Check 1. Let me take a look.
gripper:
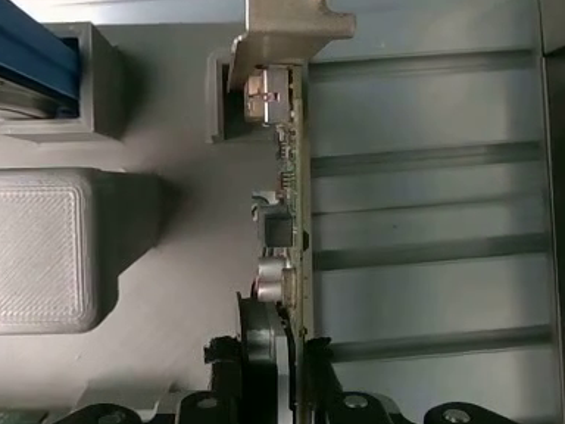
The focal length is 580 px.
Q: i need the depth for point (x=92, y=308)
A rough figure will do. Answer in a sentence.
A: From the viewpoint of this photo, point (x=92, y=308) is 10 centimetres away.
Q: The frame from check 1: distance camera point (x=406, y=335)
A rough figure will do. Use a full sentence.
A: The distance between the camera and point (x=406, y=335) comes out to 25 centimetres.
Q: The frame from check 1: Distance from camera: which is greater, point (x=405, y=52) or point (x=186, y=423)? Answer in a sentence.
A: Of the two, point (x=405, y=52) and point (x=186, y=423), the farther is point (x=405, y=52).
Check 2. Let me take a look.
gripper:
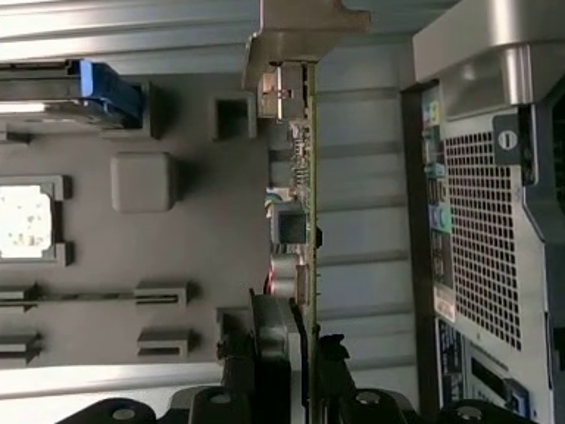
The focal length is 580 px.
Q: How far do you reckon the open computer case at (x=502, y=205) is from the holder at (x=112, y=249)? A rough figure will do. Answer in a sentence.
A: Measured in 3D, the distance from the open computer case at (x=502, y=205) to the holder at (x=112, y=249) is 26 centimetres.
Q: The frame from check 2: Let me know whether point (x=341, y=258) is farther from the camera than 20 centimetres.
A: Yes
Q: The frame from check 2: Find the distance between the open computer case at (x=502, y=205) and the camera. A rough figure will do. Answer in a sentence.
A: The open computer case at (x=502, y=205) appears at a camera distance of 30 centimetres.
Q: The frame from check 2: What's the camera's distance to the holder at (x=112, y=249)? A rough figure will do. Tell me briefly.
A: The depth of the holder at (x=112, y=249) is 41 centimetres.
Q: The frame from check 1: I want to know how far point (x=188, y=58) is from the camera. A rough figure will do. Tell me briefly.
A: The z-distance from the camera to point (x=188, y=58) is 23 centimetres.
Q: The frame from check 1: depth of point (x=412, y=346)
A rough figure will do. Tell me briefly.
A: Measured from the camera, point (x=412, y=346) is 25 centimetres away.
